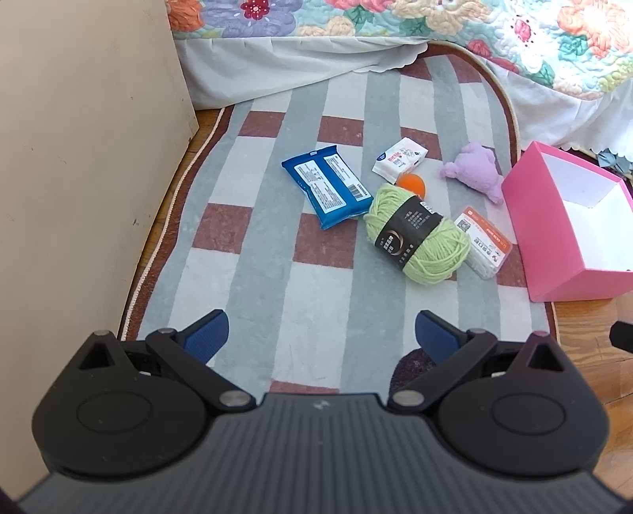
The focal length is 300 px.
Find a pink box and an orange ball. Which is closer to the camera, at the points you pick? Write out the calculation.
Pink box: pixel (568, 222), depth ~ 26.2 cm
Orange ball: pixel (412, 182), depth ~ 36.3 cm
Depths: 26.2 < 36.3
Closer to the camera: pink box
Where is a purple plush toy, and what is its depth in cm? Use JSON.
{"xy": [473, 168], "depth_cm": 38.5}
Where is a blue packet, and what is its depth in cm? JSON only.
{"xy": [337, 195], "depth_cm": 36.1}
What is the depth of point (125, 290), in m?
0.305
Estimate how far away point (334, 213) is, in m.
0.347
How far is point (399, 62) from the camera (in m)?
0.472
